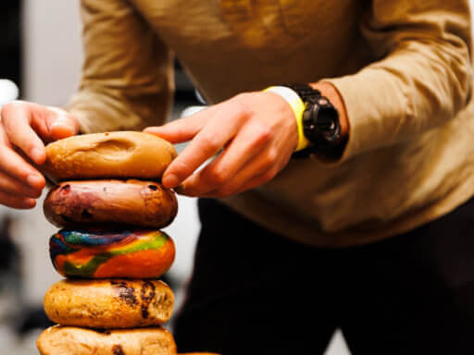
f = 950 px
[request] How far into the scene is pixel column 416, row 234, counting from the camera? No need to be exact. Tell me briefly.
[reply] 947 mm from the camera.
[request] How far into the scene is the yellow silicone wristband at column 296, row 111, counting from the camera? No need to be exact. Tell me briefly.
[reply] 760 mm from the camera.
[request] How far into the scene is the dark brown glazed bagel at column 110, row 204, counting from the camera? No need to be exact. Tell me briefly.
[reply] 729 mm from the camera.
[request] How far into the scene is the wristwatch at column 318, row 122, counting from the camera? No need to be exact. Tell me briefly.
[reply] 767 mm from the camera.
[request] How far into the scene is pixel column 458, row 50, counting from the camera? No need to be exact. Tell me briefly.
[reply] 837 mm from the camera.
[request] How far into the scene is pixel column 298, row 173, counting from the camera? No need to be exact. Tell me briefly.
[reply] 956 mm from the camera.
